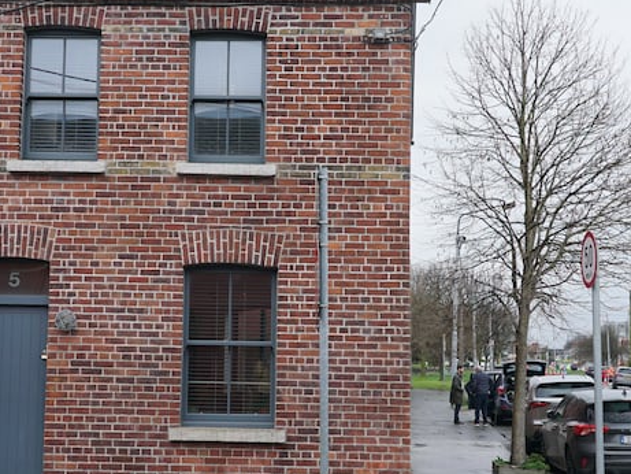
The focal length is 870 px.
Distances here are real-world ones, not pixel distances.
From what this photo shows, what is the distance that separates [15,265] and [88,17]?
10.1ft

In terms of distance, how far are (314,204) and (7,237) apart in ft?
11.8

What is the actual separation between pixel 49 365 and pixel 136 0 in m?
4.41

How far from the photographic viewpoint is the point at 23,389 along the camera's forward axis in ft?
33.0

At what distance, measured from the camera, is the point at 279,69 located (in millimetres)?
10350

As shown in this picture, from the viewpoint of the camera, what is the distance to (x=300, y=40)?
10.4m

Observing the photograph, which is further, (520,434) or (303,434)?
(520,434)

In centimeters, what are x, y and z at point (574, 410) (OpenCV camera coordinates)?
(415, 279, 1424)

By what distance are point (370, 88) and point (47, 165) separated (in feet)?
12.7

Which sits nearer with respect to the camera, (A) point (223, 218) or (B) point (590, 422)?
(A) point (223, 218)

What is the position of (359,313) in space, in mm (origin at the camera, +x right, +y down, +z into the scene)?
(497, 870, 10006)

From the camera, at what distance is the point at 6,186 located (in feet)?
33.1

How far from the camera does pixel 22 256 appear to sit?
9957 millimetres

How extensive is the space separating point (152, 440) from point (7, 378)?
6.31 ft

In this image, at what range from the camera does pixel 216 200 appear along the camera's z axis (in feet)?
33.2

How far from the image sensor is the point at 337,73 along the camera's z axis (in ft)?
34.0

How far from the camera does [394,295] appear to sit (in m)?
10.0

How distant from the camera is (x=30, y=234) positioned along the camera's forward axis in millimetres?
10002

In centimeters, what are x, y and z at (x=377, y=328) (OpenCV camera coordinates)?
(70, 104, 1000)

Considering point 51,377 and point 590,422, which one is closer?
point 51,377

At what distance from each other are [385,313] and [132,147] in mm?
3536
